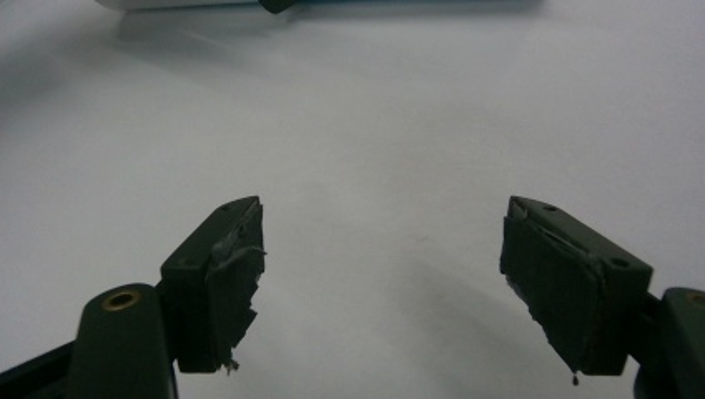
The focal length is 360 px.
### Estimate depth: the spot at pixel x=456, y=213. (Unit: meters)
The depth is 0.152 meters.

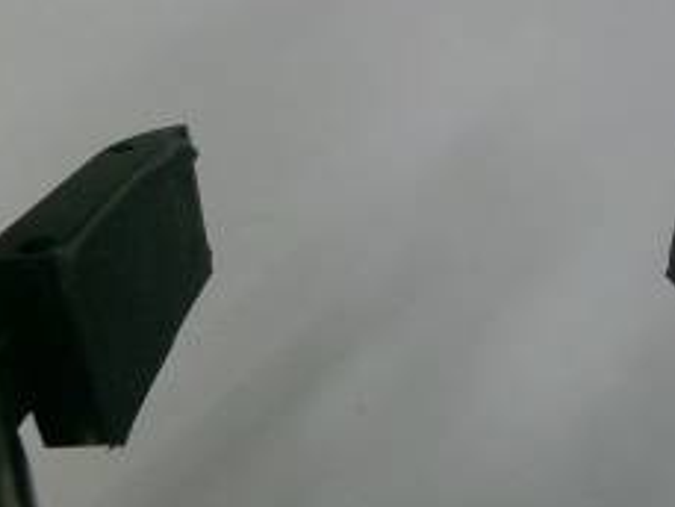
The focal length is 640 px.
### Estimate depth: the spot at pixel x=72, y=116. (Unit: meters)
The depth is 0.175 meters.

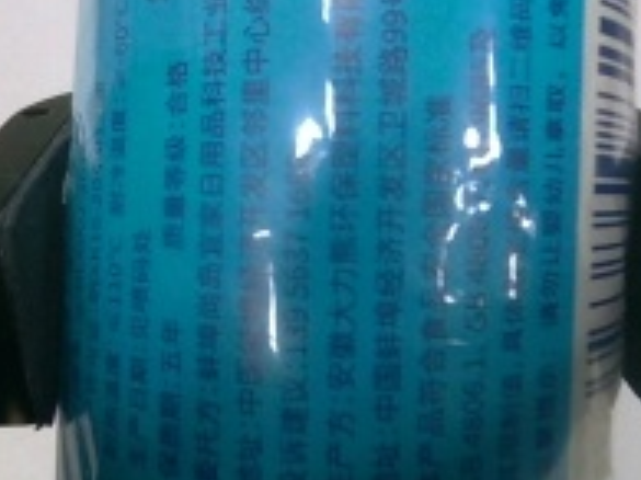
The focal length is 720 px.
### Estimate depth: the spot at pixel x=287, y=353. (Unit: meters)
The depth is 0.066 meters.

